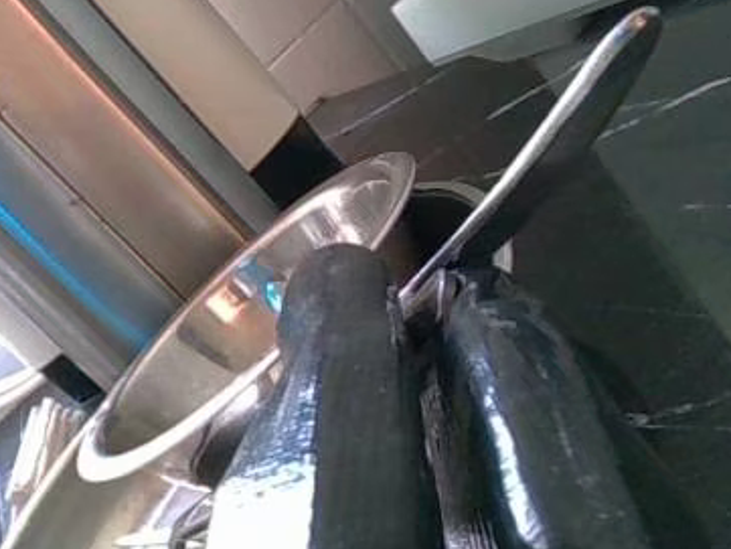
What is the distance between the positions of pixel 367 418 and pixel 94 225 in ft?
0.84

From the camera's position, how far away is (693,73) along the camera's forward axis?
0.837 ft

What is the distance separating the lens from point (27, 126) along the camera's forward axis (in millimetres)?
281

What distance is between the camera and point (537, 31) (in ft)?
1.34

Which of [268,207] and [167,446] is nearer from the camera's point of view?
[167,446]

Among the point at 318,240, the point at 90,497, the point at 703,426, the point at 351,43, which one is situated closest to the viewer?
the point at 703,426

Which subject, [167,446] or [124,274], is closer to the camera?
[167,446]

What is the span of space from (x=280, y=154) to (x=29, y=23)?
173mm

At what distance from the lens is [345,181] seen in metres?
0.26

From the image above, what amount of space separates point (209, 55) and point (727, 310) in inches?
12.57

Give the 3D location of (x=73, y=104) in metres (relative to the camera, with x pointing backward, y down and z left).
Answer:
(-0.285, -0.062, 0.107)

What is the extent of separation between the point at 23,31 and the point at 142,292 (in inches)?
4.13

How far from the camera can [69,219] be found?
294mm

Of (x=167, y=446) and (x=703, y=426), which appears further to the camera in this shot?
(x=167, y=446)

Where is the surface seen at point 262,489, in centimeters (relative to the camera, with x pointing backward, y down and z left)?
(-6.0, 1.6, 0.8)

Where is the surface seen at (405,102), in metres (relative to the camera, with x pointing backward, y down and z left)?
(-0.453, -0.098, -0.022)

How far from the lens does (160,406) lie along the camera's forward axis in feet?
0.82

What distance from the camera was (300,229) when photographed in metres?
0.27

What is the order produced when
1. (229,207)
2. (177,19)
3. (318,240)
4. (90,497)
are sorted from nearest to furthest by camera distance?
1. (90,497)
2. (318,240)
3. (229,207)
4. (177,19)

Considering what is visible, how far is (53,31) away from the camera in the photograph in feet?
0.91

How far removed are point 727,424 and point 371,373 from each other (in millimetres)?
99

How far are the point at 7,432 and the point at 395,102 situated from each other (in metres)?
0.31

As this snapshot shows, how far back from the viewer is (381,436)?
0.06m
